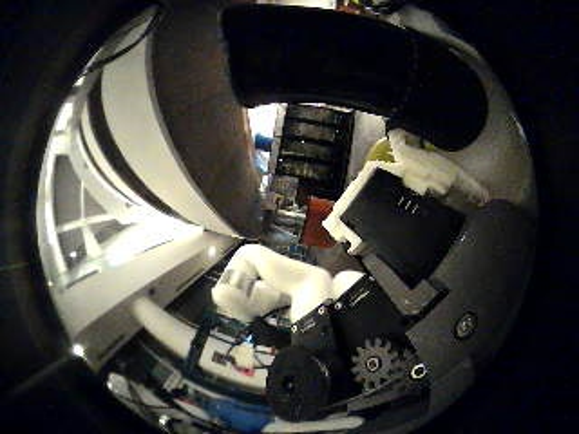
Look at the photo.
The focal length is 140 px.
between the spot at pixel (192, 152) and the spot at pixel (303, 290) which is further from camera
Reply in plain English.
Probably the spot at pixel (192, 152).
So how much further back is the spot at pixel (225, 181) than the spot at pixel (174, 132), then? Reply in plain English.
The spot at pixel (225, 181) is farther by 1.29 m.
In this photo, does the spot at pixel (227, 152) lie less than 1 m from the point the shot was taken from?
no
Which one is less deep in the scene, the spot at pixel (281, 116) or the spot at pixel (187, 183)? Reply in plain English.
It looks like the spot at pixel (187, 183) is nearer.
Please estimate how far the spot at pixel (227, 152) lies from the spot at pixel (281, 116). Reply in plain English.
approx 1.61 m
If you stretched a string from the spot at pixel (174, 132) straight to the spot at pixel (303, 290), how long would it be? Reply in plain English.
About 1.74 m, straight-line.
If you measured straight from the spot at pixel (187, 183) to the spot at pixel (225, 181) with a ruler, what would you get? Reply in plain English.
Somewhere around 0.85 m.
